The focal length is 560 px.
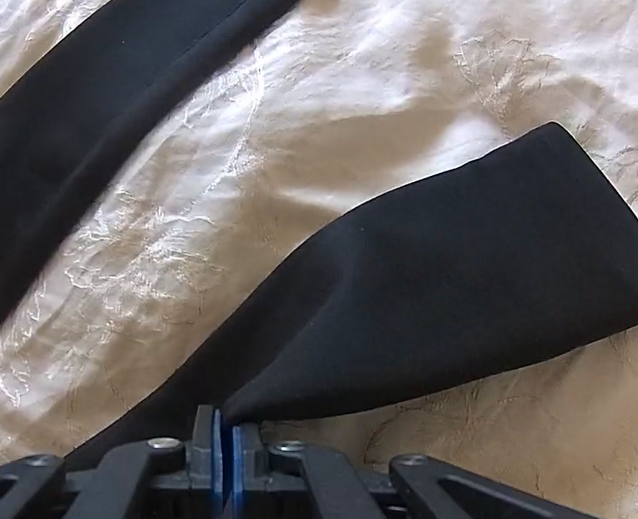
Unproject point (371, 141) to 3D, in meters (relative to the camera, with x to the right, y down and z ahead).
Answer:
(0.024, -0.051, 0.241)

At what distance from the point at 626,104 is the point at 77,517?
9.81 inches

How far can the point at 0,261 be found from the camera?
0.26 meters

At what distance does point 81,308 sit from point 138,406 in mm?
55

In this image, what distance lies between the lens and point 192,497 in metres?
0.09

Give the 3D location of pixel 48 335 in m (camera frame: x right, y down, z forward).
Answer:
(-0.126, 0.036, 0.240)

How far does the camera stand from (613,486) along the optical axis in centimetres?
16.9

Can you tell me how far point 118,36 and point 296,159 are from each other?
14.4 cm

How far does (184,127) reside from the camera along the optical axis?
0.26 m

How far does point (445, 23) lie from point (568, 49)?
62 millimetres

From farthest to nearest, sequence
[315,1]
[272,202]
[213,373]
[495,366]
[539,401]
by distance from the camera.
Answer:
[315,1]
[272,202]
[213,373]
[539,401]
[495,366]

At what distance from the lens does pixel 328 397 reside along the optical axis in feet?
0.49

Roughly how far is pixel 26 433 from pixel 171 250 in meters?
0.11

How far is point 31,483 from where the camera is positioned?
7.3cm

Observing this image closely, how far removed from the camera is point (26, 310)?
0.25 m

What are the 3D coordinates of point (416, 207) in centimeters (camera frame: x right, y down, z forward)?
(3.3, -1.7, 18.6)

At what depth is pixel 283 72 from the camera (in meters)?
0.26

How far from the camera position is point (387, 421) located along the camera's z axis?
18.1cm

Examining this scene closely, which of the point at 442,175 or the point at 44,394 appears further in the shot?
the point at 44,394

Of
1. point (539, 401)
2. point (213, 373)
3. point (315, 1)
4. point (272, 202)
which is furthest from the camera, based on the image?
point (315, 1)

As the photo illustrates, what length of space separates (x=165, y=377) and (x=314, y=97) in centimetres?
14.0

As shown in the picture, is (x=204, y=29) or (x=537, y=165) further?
(x=204, y=29)
